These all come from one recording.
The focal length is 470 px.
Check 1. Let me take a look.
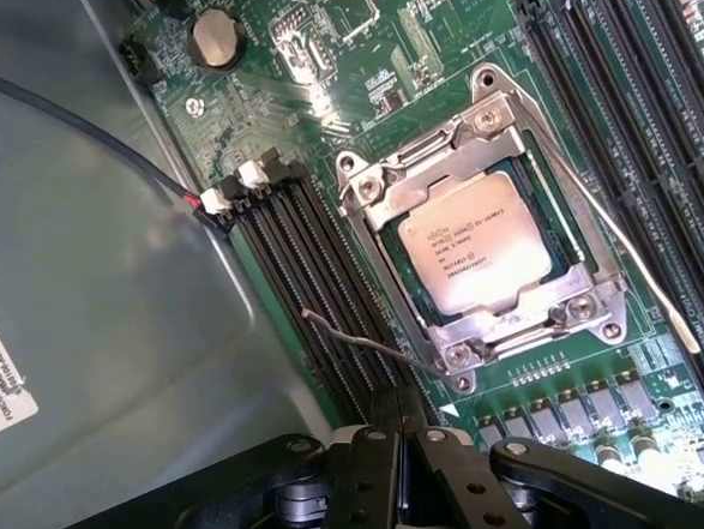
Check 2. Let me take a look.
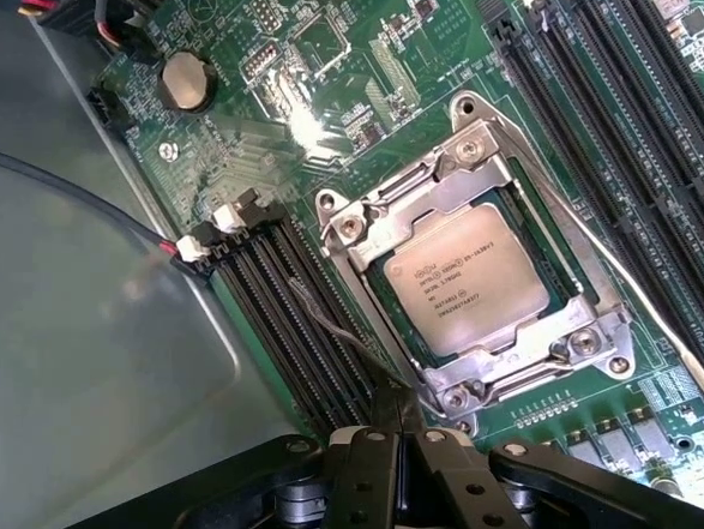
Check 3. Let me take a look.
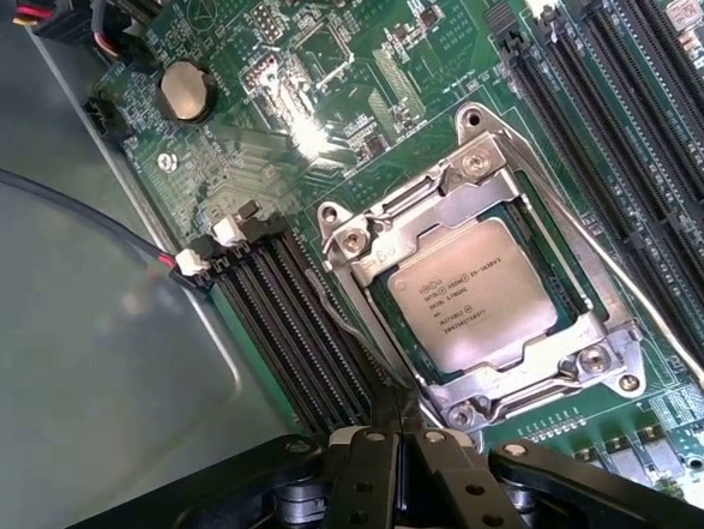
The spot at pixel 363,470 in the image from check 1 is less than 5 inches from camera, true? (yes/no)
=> Yes.
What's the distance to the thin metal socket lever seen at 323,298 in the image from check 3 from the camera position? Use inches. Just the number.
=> 6.7
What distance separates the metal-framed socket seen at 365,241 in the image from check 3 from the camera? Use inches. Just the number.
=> 6.1
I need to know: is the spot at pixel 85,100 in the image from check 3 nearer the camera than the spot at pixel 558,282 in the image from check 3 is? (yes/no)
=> No.
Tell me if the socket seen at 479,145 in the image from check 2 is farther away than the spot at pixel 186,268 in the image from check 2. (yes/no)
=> No.
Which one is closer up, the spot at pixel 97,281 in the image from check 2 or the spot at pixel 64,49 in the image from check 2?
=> spot at pixel 97,281 in the image from check 2
